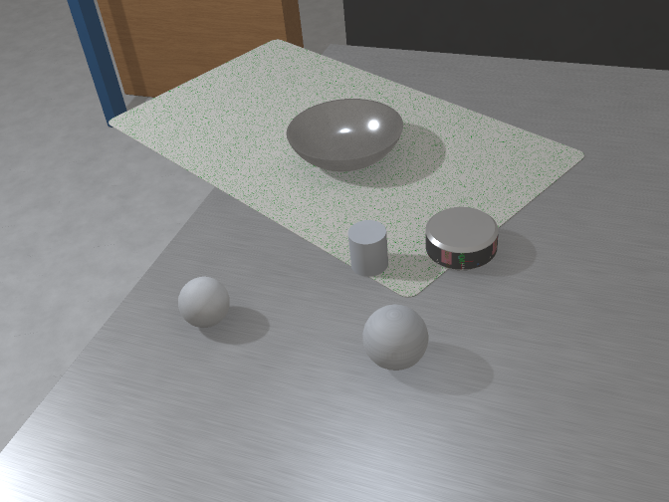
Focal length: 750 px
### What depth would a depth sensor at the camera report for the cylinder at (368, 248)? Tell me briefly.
Approximately 86.0 cm.

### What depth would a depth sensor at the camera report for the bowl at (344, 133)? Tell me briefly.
Approximately 112.2 cm.

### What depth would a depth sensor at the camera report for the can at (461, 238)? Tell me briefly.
Approximately 87.1 cm.

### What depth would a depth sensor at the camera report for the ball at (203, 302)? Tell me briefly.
Approximately 81.2 cm.

